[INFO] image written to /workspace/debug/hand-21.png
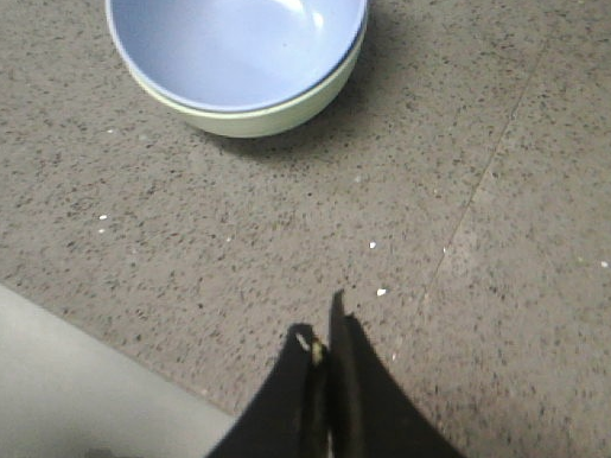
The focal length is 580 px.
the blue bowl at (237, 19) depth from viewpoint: 13.6 inches.
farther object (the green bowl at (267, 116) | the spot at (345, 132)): The spot at (345, 132).
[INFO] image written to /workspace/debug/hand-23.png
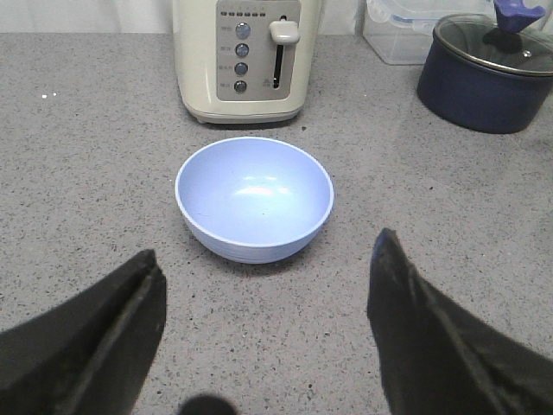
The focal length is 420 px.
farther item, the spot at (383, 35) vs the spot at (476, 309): The spot at (383, 35).
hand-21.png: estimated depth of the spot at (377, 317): 11.6 inches.
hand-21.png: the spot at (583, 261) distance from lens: 11.6 inches.
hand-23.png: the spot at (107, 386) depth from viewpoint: 3.1 inches.
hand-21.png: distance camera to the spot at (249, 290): 12.1 inches.
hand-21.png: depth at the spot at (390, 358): 11.2 inches.
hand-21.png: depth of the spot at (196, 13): 13.3 inches.
